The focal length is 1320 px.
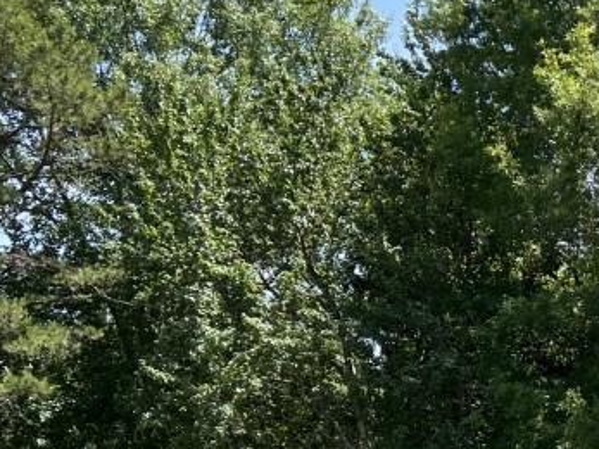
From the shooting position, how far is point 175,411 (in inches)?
857

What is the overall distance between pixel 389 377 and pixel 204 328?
2.88 metres

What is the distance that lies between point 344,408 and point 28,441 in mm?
7623

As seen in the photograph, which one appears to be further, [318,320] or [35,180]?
[35,180]

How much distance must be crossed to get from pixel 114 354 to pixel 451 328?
7298 mm

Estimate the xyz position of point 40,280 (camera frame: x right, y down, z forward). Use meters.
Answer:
(-4.57, 0.99, 24.03)

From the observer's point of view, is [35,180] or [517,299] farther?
[35,180]

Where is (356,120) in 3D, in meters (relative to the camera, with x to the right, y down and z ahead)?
(0.95, -1.73, 21.82)

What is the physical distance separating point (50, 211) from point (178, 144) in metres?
4.97

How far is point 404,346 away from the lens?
801 inches

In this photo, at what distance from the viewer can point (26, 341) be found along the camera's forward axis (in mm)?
21195

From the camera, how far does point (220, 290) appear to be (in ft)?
67.6

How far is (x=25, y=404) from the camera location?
24079 millimetres

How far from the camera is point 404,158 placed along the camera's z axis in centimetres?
2114

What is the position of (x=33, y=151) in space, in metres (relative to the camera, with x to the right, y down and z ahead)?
(-4.75, -1.33, 24.27)

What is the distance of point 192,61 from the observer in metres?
25.6

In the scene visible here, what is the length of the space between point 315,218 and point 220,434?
3663mm

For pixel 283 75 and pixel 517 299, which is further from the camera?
pixel 283 75

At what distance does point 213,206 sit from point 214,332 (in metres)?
2.22

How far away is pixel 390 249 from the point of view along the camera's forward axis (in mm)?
20301

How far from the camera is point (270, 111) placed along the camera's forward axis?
21790 mm
